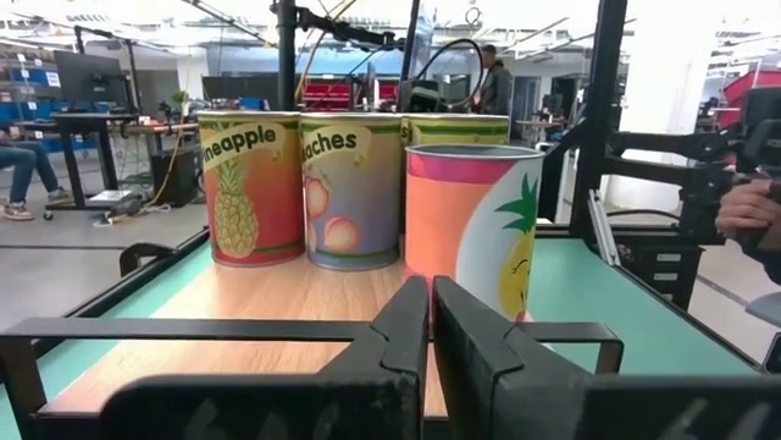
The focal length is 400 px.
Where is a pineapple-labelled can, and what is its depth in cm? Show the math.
Location: (470, 226)
Opposite edges: (406, 221), (533, 234)
Apparent size = sqrt((533 - 406)^2 + (234 - 221)^2) = 128 px
Actual size ≈ 5.8 cm
Distance from the camera = focal length * actual size / apparent size = 400 * 5.8 / 128 = 18.1 cm
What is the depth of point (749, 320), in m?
2.374
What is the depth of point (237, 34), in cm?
488.9
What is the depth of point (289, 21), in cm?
111.1
